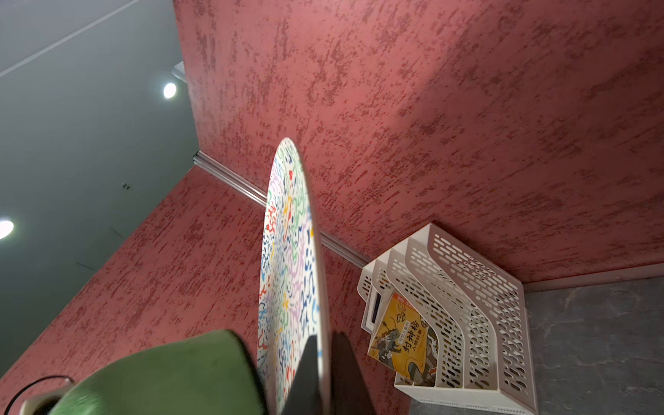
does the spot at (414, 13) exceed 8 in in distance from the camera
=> Yes.
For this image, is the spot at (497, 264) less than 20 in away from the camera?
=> No.
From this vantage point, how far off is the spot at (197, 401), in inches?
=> 6.9 in from the camera.
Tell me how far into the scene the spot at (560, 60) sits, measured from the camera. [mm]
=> Depth: 305 mm.
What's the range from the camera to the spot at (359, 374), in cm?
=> I'd say 7.4 cm.
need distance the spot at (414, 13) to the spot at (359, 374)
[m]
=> Straight line: 0.381 m.
